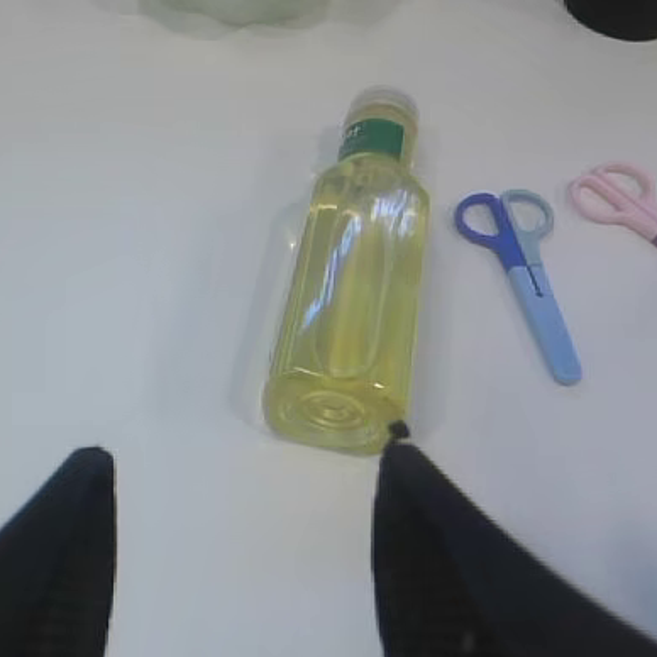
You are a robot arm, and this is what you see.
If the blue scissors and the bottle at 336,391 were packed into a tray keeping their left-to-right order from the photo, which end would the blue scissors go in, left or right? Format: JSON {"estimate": "right"}
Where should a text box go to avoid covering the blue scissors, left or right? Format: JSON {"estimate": "left"}
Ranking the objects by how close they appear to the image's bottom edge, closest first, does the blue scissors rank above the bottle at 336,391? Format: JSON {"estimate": "no"}
